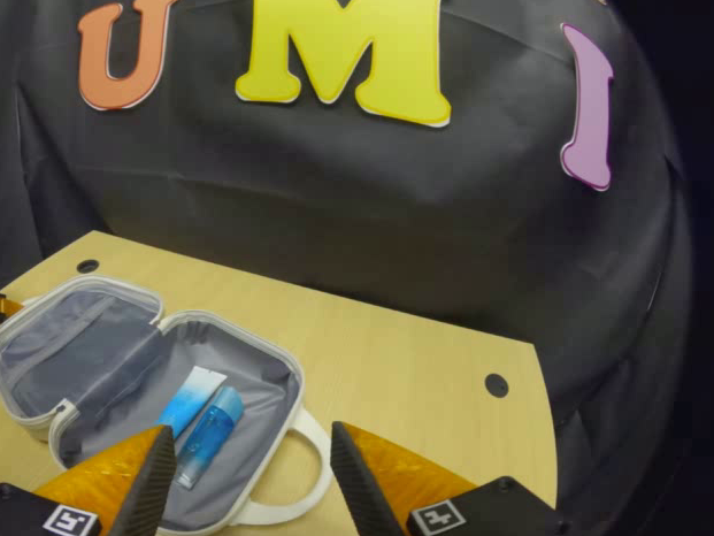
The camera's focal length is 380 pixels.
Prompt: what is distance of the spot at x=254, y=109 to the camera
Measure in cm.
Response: 60.8 cm

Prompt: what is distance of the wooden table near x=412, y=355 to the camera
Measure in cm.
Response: 57.9 cm

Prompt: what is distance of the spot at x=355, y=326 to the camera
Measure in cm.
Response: 62.7 cm

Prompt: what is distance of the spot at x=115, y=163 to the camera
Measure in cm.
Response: 73.0 cm

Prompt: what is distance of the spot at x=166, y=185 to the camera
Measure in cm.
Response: 73.0 cm

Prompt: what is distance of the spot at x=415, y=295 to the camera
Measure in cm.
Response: 71.1 cm

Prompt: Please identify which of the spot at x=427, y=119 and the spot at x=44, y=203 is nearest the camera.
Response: the spot at x=427, y=119

